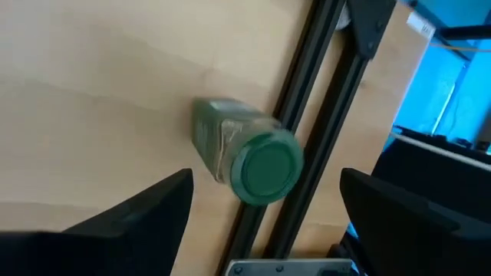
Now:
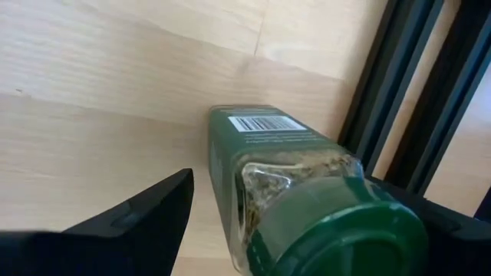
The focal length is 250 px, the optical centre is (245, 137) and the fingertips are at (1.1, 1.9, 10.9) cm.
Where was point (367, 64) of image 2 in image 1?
[285, 82]
